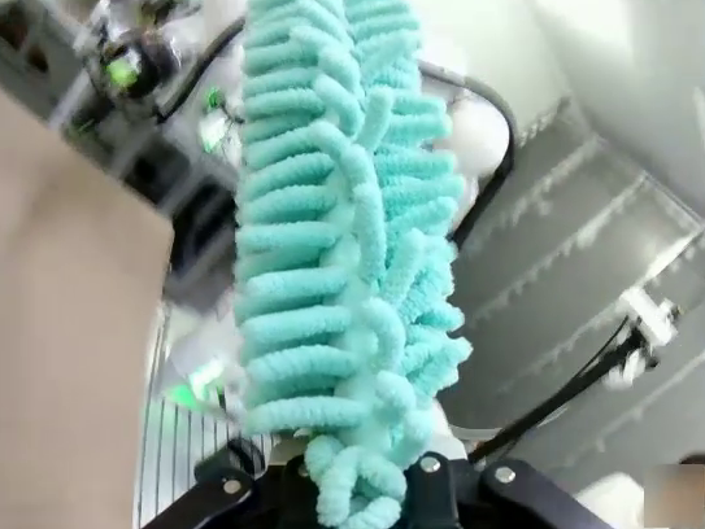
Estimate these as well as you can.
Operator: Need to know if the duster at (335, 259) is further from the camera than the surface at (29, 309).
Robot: no
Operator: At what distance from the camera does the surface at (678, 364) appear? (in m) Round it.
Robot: Looking through the camera, the surface at (678, 364) is about 2.00 m away.
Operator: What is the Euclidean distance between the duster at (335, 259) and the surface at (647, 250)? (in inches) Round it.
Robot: The direct distance between the duster at (335, 259) and the surface at (647, 250) works out to 119 in.
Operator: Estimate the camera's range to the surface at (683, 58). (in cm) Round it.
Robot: Relative to the camera, the surface at (683, 58) sits at a depth of 152 cm.
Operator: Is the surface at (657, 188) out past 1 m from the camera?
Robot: yes
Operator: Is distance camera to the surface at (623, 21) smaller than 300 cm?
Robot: yes
